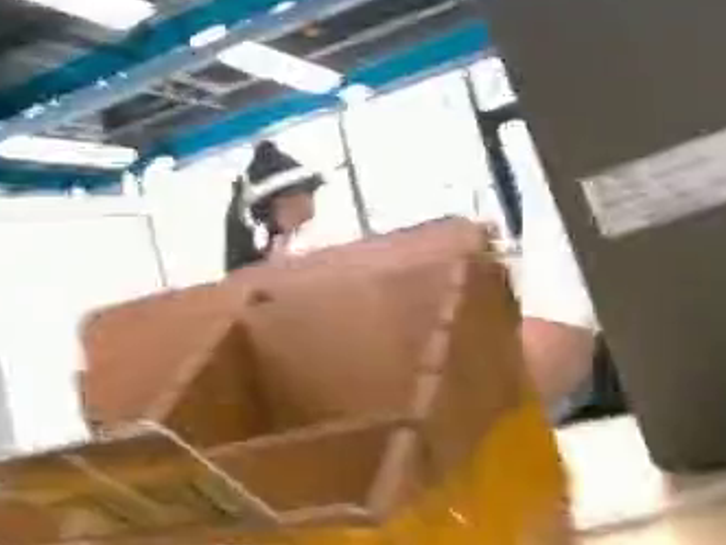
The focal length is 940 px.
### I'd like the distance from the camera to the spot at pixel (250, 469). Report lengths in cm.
26.3cm

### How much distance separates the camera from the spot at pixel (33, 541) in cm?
24.7cm

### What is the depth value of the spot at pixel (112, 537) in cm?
23.9cm

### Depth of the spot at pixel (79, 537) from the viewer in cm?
24.3cm

